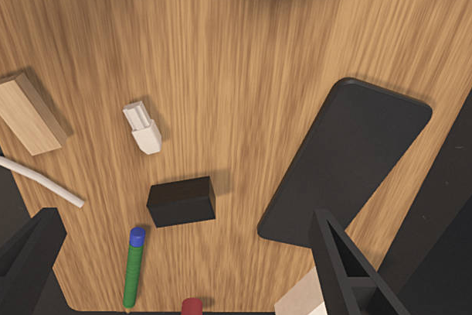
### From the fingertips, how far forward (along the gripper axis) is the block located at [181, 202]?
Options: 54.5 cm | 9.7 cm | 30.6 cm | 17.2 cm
9.7 cm

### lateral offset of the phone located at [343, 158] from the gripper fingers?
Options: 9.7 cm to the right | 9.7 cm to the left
9.7 cm to the right

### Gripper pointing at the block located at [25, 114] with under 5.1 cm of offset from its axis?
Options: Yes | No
No

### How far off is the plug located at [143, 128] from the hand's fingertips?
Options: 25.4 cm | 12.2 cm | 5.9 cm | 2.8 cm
12.2 cm

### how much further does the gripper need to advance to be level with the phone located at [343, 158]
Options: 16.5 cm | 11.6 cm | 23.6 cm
11.6 cm

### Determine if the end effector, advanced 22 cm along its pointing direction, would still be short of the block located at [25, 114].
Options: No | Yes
No

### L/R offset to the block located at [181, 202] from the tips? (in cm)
1.7 cm to the left

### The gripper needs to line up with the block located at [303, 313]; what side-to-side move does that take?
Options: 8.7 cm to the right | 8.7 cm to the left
8.7 cm to the right

